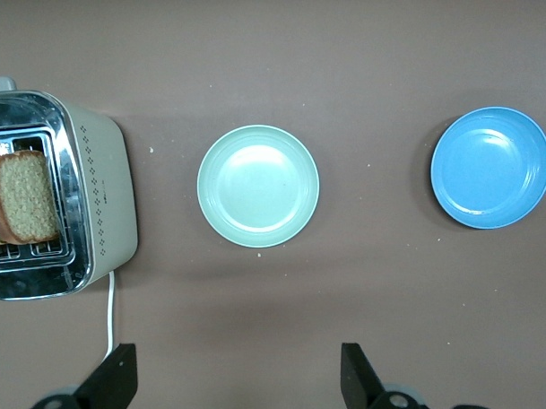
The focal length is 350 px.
(1) How does the arm need to move the fingertips, in the gripper frame, to reach the bread slice at (19, 199)?
Solution: 261 millimetres left, 64 millimetres up, 226 millimetres forward
(2) Estimate how far the toaster sits to the left or right of the gripper tips.
Solution: 213 millimetres left
(3) To get the tool pointing straight at the mint-green plate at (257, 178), which way do I go and by how much?
Solution: 2 millimetres right, 92 millimetres up
(4) Depth reading at the mint-green plate?
Solution: 581 millimetres
